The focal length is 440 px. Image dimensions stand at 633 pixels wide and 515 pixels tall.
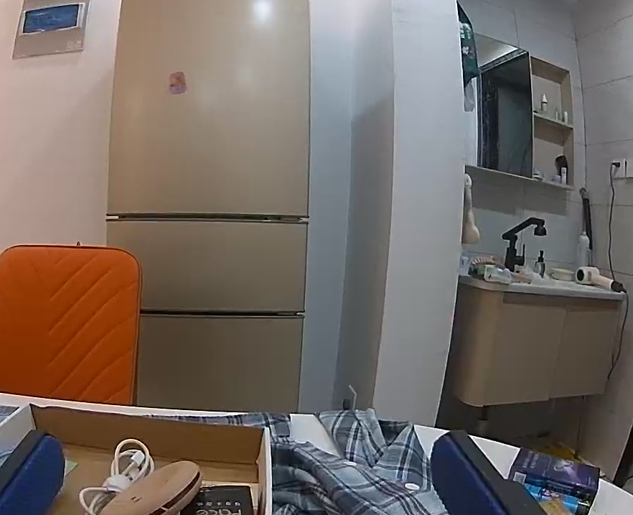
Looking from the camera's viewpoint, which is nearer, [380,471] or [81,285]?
[380,471]

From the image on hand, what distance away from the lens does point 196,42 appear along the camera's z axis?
1.042 m

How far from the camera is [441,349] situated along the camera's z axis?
52.22 inches

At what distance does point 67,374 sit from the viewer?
63.5 centimetres

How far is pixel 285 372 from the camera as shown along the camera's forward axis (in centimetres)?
116.0

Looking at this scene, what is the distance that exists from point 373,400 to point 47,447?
1.302 meters

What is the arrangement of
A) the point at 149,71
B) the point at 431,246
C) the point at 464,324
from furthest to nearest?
the point at 464,324 → the point at 431,246 → the point at 149,71

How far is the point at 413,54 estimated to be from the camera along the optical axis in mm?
1237

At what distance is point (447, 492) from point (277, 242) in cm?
104.4

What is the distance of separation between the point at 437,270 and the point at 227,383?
69.6 cm

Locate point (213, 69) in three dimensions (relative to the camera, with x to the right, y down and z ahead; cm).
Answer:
(-25.1, -49.8, 105.8)

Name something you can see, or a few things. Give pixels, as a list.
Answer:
- coiled white cable [113,485]

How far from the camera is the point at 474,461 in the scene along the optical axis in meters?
0.091

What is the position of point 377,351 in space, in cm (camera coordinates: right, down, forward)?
(19.0, 28.0, 130.9)

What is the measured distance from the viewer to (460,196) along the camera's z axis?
4.255 feet

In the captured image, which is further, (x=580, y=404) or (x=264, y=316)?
(x=580, y=404)

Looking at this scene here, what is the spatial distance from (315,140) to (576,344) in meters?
1.254

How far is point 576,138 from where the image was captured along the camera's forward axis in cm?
185.0
